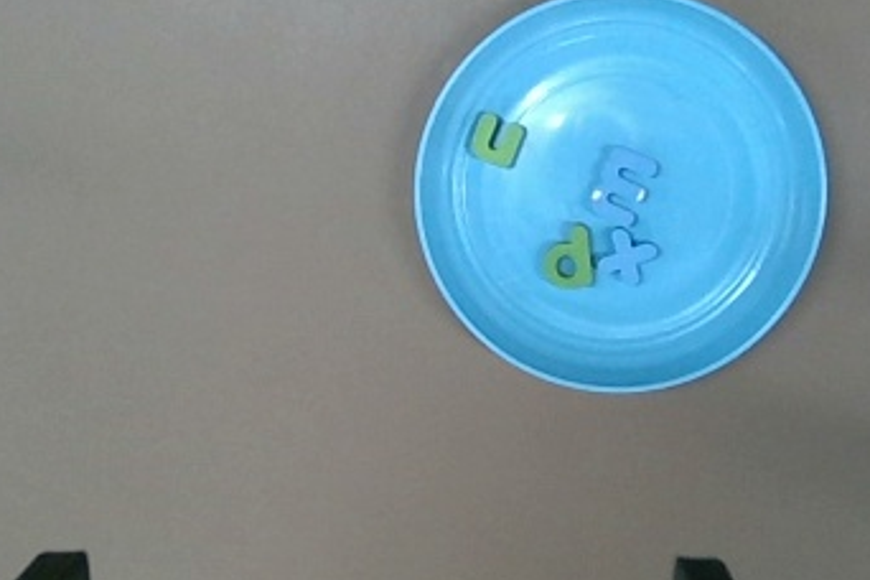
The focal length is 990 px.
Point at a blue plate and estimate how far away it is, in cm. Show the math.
Pixel: (619, 248)
Endpoints: (415, 189), (825, 189)
Span in the image = 825 - 415 = 410 px
True span ≈ 19.9 cm
Depth = focal length * true span / span in the image = 990 * 19.9 / 410 = 48.1 cm
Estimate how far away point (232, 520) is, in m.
0.569
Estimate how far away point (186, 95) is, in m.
0.536
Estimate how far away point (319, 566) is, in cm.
56.5
